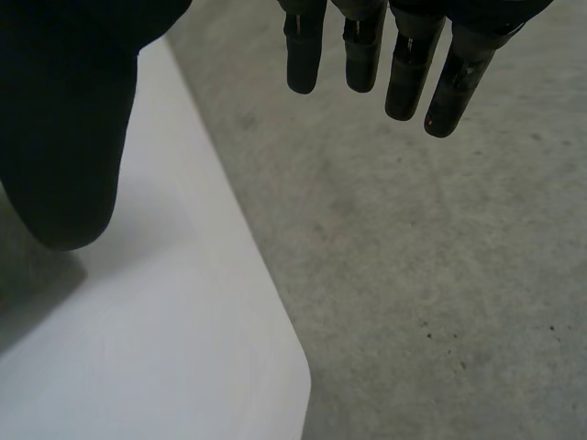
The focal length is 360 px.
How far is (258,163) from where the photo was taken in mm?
583

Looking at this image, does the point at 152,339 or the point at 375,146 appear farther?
the point at 375,146

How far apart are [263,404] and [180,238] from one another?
242 mm

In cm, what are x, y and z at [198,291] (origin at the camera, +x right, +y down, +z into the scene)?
(-10.8, 8.8, 42.4)

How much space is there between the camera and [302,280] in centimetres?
60.9

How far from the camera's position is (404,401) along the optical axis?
2.024 feet

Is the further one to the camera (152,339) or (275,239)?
(275,239)

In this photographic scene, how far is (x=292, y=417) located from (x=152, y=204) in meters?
0.361

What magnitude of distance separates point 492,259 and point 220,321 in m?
0.409

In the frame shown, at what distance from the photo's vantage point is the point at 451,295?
22.28 inches

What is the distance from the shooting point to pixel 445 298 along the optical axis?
56.9 centimetres

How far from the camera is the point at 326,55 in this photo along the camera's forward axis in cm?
53.0

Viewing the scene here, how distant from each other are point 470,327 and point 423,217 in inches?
7.66

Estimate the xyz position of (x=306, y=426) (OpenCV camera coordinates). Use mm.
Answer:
(31, 388, 664)

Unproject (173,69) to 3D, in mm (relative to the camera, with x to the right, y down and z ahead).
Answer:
(-180, -229, 557)

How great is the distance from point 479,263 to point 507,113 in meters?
0.222

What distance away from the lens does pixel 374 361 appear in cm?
61.3

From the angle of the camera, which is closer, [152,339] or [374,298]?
[152,339]

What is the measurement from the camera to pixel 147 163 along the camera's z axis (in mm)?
423

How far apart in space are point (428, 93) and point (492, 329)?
378 mm

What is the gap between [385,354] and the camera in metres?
0.607
